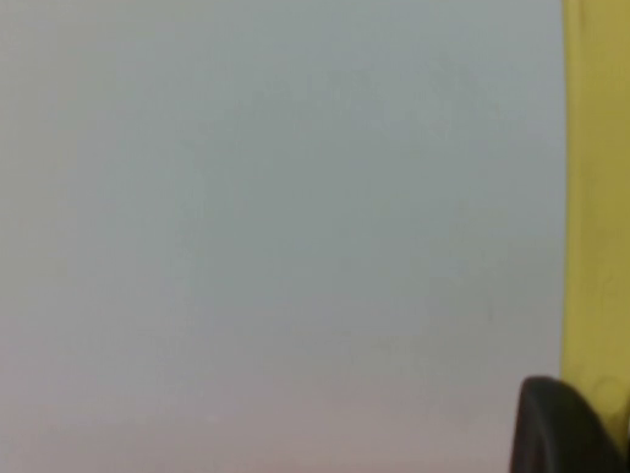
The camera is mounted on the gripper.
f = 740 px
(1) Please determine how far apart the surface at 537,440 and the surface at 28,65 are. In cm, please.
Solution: 29.0 centimeters
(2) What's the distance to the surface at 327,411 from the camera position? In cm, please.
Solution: 32.6 centimeters
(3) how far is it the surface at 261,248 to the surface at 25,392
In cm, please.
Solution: 17.2 centimeters
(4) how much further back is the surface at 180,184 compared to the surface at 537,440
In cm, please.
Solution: 21.4 centimeters
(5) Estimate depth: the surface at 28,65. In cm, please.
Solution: 32.4 centimeters
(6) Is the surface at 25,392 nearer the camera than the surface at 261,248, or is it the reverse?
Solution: the surface at 261,248
